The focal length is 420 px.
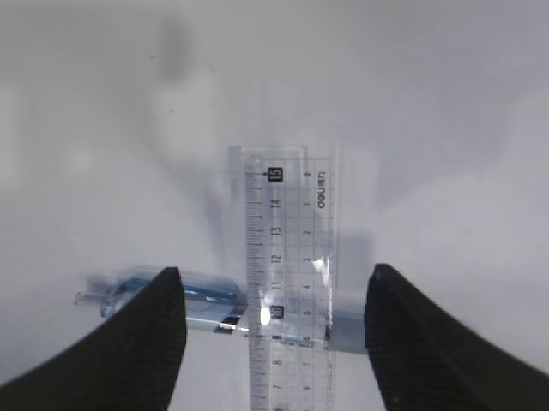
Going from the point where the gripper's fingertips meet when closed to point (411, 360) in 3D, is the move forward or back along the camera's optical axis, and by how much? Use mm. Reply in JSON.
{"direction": "back", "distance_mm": 35}

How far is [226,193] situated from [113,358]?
8.9 cm

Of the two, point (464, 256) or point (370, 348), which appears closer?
point (370, 348)

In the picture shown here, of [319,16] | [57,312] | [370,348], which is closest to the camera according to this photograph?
[370,348]

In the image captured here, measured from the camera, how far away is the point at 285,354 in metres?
0.159

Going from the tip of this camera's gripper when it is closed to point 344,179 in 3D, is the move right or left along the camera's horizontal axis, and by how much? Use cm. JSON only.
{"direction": "right", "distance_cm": 2.6}

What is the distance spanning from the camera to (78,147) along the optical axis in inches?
6.32

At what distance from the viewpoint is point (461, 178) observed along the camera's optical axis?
0.497 feet

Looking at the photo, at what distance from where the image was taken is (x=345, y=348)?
0.156 metres

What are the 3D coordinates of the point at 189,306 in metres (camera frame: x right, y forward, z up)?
(-0.032, 0.157, -0.044)

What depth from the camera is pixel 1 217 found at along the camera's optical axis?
166 mm

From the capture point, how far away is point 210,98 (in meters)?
0.155

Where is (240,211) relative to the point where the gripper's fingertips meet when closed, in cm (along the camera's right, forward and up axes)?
(-1.2, 3.7, 1.7)

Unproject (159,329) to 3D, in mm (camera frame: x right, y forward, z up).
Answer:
(-27, 96, -32)

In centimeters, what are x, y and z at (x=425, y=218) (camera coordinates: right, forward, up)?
(5.5, 15.4, -1.1)

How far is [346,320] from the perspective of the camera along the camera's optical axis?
0.517 ft

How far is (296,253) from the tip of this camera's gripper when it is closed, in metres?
0.031

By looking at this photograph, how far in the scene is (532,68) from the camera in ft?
0.476

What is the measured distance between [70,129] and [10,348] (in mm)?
93

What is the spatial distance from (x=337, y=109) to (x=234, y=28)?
47 millimetres

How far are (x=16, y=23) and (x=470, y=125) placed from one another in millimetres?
169

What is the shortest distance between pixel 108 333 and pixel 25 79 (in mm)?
120

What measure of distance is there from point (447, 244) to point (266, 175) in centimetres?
7.2

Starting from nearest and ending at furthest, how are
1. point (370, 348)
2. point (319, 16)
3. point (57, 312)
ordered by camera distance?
point (370, 348) < point (319, 16) < point (57, 312)

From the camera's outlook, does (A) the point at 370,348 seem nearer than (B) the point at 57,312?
Yes

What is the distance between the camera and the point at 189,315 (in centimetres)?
15.7
